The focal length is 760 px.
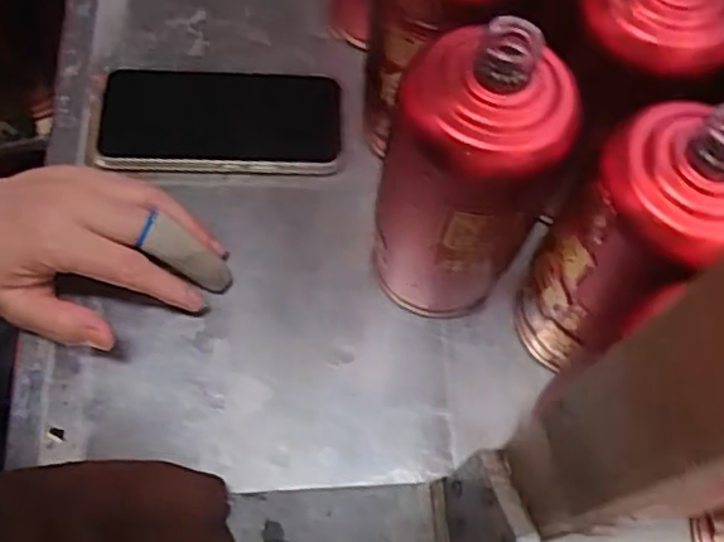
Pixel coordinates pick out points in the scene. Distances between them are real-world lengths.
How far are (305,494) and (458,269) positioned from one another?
14.0 centimetres

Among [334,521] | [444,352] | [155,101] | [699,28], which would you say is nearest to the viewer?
[699,28]

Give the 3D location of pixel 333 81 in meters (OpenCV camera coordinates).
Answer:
(-0.019, -0.125, 0.504)

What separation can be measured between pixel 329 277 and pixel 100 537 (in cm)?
18.8

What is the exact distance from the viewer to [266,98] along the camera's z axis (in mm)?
500

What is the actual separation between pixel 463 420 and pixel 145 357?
0.182 metres

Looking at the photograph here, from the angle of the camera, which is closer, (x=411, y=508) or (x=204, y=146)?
(x=411, y=508)

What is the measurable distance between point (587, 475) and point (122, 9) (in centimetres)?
44.8

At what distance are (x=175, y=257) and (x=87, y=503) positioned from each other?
0.134 m

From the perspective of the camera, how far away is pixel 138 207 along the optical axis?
0.415 metres

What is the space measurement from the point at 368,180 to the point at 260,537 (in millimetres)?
225

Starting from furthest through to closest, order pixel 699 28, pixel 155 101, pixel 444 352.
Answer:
pixel 155 101 → pixel 444 352 → pixel 699 28

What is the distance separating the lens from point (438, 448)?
16.50 inches

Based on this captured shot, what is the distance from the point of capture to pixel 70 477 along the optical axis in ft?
1.184

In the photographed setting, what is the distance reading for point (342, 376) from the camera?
17.02 inches

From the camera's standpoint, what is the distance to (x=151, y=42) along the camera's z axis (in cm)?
52.0

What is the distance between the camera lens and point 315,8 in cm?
53.5

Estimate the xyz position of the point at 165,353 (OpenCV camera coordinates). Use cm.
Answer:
(-11.1, 4.7, 43.3)

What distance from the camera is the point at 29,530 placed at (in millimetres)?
346

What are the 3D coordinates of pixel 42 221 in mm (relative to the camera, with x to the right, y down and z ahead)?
(-166, -26, 396)

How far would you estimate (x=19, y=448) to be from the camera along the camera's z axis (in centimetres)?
39.7

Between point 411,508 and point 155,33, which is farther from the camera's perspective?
point 155,33

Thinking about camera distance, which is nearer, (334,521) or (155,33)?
(334,521)
